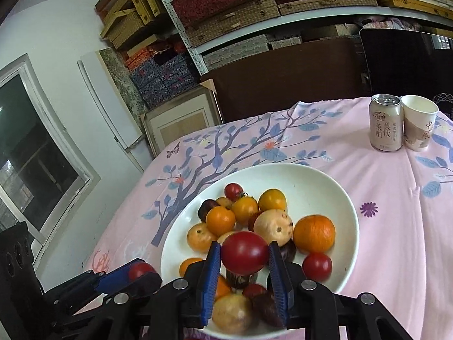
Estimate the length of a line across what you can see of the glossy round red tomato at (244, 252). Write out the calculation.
Real size ≈ 3.0 cm
Edge pixels: (244, 231), (244, 276)
Size in pixels = 276 − 231 = 45 px
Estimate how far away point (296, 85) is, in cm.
91.7
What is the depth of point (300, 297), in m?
0.076
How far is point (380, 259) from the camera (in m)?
0.177
